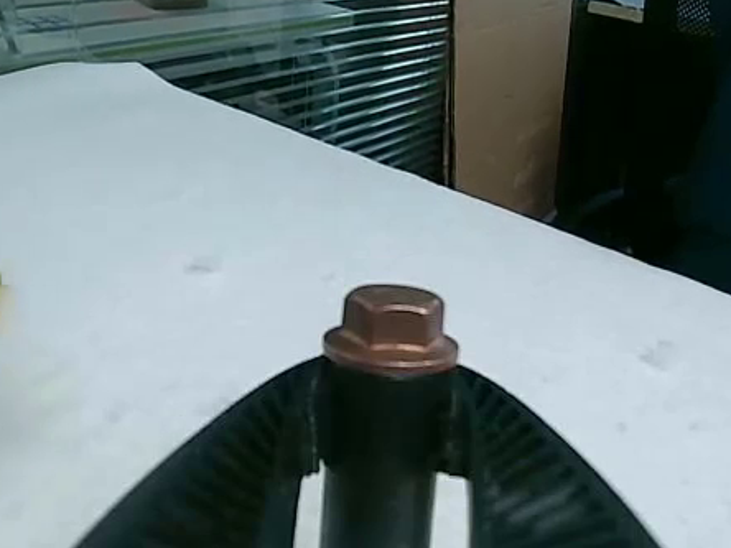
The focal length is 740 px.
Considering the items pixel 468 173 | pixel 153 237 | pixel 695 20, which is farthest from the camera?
pixel 468 173

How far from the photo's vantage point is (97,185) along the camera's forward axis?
50.3cm

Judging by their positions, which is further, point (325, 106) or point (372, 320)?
point (325, 106)

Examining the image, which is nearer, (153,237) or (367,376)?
(367,376)

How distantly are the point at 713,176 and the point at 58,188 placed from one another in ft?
1.440

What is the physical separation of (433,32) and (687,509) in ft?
3.693

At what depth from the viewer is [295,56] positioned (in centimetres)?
107.9

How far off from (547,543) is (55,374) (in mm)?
287

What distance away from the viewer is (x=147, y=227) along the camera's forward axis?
17.92 inches

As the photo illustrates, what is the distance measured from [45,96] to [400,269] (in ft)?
1.285

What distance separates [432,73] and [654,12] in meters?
0.750

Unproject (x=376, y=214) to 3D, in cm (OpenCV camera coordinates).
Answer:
(0.7, -4.0, 49.8)

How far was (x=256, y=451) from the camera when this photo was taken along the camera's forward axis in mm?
106

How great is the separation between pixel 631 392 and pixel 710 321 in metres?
0.096

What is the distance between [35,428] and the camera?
300mm

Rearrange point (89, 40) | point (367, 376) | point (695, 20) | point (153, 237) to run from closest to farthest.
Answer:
point (367, 376) → point (153, 237) → point (695, 20) → point (89, 40)

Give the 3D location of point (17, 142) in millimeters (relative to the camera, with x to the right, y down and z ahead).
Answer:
(-251, -95, 554)

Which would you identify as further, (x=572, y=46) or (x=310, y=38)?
(x=572, y=46)

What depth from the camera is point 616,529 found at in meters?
0.089

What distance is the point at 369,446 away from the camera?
121mm

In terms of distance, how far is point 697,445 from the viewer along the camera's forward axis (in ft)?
1.031

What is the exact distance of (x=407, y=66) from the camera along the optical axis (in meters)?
1.261

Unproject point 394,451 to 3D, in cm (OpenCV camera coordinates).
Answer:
(0.5, 2.9, 12.1)
